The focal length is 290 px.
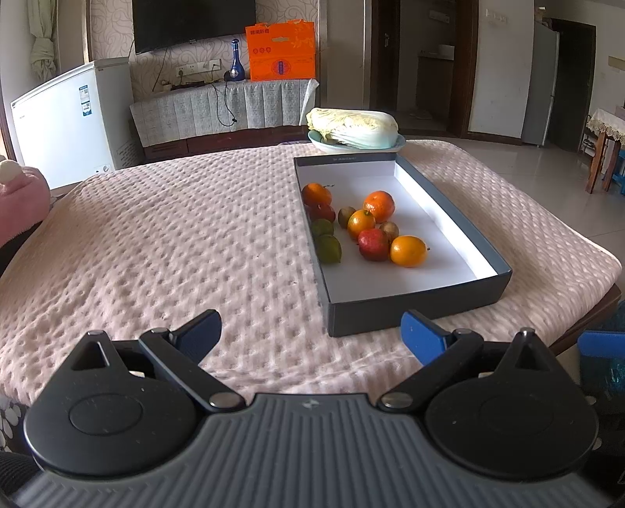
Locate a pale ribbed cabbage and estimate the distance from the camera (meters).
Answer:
(352,127), 0.539 meters

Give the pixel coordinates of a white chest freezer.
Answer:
[66, 120]

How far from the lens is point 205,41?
1.63 metres

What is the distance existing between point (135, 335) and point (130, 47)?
7.753 ft

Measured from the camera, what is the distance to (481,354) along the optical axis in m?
0.08

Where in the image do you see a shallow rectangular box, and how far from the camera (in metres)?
(390,311), 0.218 metres

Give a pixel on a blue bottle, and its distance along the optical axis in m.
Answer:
(234, 65), 1.674 m

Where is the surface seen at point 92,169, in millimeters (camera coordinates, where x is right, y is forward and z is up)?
(-1423, 1447, 489)

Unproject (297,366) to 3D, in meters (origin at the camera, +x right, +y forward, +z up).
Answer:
(-0.011, 0.207, -0.091)

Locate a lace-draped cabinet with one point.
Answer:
(222, 109)

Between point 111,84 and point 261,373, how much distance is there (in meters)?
2.02

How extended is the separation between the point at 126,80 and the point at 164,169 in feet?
5.65

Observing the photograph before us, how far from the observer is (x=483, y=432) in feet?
0.14

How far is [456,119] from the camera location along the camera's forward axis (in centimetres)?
239.4

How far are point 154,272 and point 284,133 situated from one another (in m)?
1.67

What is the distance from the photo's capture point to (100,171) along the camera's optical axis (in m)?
1.47

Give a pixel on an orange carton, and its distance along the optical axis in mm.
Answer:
[281,50], 1455 mm

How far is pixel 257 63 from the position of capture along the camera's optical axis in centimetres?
150.1

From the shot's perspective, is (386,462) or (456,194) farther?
(456,194)

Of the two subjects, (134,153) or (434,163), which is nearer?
(434,163)

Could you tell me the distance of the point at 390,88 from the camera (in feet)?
10.03

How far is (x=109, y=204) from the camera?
0.43 m

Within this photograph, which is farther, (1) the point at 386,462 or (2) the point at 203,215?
(2) the point at 203,215
